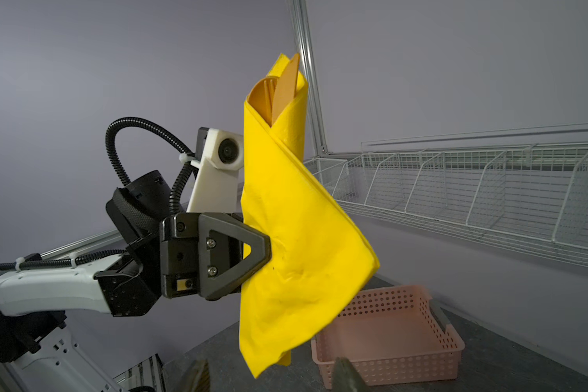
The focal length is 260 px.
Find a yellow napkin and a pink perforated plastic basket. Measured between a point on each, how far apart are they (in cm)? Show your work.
Yellow napkin: at (321, 266), depth: about 15.4 cm
Pink perforated plastic basket: at (394, 334), depth: about 66.4 cm
Gap across the image: about 37.5 cm
Depth gap = 66.4 - 15.4 = 51.0 cm
Distance = sqrt(gap across the image^2 + depth gap^2) = sqrt(37.5^2 + 51.0^2) = 63.3 cm
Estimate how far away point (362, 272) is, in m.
0.138
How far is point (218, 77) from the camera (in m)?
0.757
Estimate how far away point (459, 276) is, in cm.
67.2
